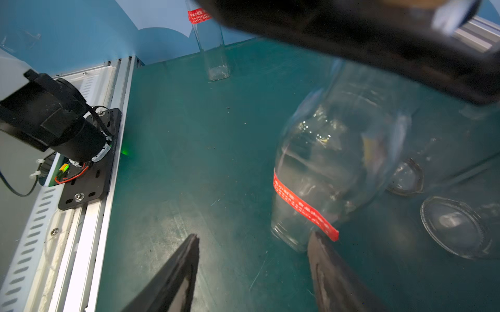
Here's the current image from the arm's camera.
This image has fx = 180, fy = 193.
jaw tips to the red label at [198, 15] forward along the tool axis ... 33.2cm
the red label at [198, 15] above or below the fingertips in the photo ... above
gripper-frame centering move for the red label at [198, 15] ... left: 10.0cm; up: 14.6cm
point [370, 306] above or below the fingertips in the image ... below
